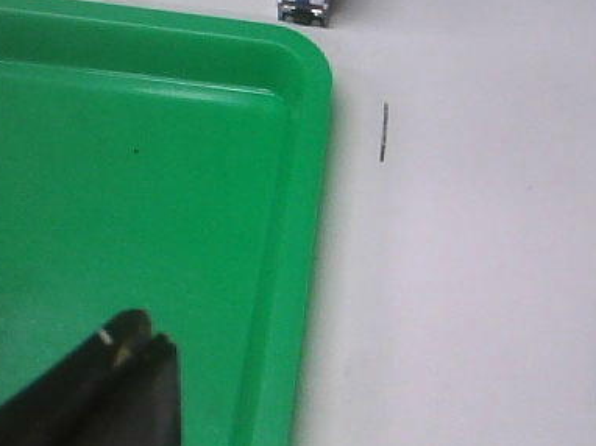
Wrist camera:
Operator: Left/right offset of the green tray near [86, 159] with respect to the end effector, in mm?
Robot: 145 mm to the left
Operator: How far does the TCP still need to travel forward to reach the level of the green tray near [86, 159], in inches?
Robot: 10.0 in
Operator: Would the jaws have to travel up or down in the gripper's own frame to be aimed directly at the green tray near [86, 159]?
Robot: down
